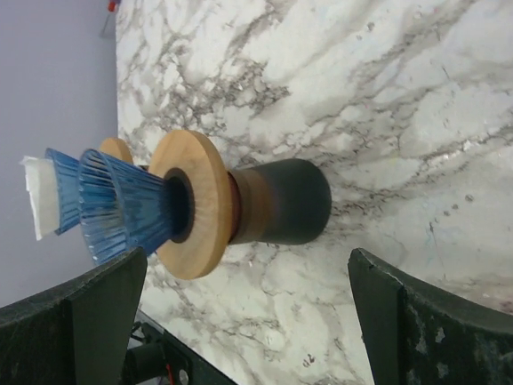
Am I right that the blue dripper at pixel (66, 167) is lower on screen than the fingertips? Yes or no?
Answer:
No
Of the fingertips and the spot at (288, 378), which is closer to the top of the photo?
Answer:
The fingertips
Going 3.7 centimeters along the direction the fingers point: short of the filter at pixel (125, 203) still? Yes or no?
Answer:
Yes
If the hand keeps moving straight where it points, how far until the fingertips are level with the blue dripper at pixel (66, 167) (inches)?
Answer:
7.2
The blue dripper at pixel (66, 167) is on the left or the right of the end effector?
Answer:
left
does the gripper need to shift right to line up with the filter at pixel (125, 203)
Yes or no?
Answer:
No
